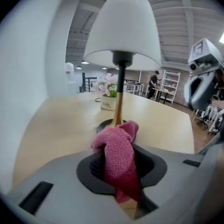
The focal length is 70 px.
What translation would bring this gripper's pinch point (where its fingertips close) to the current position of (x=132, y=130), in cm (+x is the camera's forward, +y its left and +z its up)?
(0.1, -1.7, 1.9)

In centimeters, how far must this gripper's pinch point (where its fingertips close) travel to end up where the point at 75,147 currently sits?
14.9

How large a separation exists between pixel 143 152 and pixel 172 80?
550.0 cm

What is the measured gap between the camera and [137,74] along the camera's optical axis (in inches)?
201.31

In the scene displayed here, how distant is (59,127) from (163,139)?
0.406 m

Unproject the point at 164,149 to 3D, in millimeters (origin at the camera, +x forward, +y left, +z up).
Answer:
(154, -162, -119)

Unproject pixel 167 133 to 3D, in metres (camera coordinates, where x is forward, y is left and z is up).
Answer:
(0.212, -0.230, -0.093)

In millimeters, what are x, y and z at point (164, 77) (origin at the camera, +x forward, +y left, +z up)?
(3495, -3710, 2516)

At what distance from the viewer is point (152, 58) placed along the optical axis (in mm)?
69

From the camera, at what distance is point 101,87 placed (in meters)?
0.291

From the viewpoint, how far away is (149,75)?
4435 millimetres

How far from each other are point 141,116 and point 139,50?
321 millimetres

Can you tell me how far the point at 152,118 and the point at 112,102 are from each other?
0.785 ft

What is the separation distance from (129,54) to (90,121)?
0.270 metres

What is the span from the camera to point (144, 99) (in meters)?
0.656

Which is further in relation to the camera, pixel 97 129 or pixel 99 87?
pixel 99 87

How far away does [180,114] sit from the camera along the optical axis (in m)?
0.372

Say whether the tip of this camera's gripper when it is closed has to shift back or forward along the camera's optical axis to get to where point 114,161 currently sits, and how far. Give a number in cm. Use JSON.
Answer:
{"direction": "back", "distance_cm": 5.4}

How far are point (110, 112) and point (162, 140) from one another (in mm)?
282

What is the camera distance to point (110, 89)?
305 mm

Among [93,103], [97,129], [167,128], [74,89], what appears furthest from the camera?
[74,89]

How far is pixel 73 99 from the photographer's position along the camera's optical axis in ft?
1.776

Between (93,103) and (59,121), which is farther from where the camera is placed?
(93,103)

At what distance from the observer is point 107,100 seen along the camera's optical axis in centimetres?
36.8

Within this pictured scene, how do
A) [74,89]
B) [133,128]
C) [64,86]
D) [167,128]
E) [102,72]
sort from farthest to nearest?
[102,72]
[74,89]
[64,86]
[167,128]
[133,128]

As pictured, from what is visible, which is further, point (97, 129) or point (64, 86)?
point (64, 86)

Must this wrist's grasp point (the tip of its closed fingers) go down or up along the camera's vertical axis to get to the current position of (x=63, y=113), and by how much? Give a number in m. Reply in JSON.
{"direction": "up", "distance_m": 0.043}
